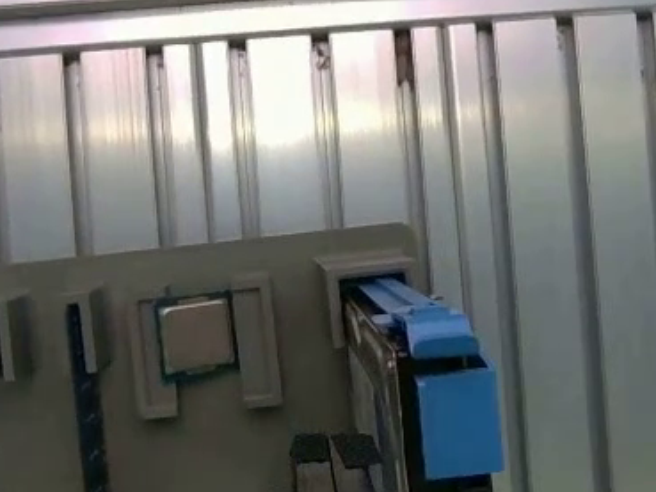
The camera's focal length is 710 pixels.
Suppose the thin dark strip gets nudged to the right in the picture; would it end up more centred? yes
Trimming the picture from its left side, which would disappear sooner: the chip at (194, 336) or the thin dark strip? the thin dark strip
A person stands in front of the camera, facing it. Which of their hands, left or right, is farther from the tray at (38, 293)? left
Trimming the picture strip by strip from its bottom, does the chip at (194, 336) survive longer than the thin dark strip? yes
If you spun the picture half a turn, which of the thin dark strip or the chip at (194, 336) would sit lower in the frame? the chip
